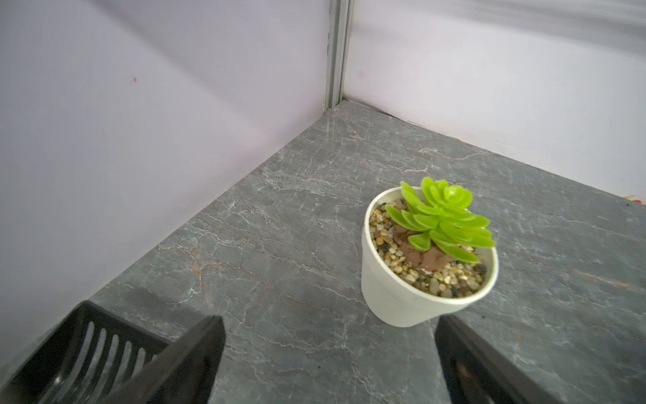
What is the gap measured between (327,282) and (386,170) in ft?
0.64

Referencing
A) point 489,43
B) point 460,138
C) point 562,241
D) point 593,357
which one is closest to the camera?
point 593,357

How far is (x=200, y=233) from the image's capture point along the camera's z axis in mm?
255

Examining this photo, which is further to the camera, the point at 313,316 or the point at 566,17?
the point at 566,17

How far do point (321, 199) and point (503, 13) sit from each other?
368mm

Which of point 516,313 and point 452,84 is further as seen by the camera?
point 452,84

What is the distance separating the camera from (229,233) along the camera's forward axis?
257 millimetres

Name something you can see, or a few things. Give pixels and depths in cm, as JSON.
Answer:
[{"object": "black slotted pot", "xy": [87, 349], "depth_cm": 16.1}, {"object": "small white succulent pot", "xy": [419, 283], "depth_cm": 15.0}]

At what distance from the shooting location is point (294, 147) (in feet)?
1.22

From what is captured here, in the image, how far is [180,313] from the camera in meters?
0.20

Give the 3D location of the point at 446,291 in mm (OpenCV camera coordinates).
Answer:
(78, 56, 147)

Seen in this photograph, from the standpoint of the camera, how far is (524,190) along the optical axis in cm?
34.2

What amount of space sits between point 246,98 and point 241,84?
0.063 ft

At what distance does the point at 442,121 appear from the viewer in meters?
0.45

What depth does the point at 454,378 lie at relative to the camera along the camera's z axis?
3.18 inches

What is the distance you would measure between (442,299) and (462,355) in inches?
2.55

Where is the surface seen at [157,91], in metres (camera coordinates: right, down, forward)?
(-0.163, -0.098, 0.219)

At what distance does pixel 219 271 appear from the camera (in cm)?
22.7
